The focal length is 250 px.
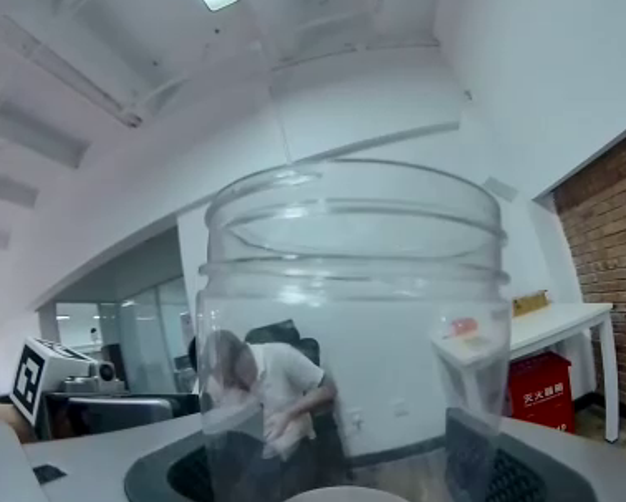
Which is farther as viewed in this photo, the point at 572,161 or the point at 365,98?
the point at 365,98

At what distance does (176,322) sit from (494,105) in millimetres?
4532

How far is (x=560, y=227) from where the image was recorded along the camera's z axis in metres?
1.081

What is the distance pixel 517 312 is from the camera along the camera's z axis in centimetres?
108.7

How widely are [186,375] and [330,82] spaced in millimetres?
4098

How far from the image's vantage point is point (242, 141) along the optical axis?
6.123 ft

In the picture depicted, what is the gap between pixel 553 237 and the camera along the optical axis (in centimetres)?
108.7

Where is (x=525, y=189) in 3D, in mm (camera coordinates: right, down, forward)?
(1268, -414, 1189)

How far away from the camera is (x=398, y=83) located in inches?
64.81

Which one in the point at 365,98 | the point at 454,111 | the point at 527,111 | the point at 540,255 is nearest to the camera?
the point at 527,111

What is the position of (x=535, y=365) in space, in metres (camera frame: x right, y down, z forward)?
(1.077, 0.542, 0.850)

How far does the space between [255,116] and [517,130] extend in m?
1.818

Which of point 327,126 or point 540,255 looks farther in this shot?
point 327,126

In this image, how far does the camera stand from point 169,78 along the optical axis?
189.3 cm

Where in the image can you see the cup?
(353, 400)

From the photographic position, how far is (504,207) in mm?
1343

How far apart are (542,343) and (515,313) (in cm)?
45.3

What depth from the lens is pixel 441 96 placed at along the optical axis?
60.75 inches
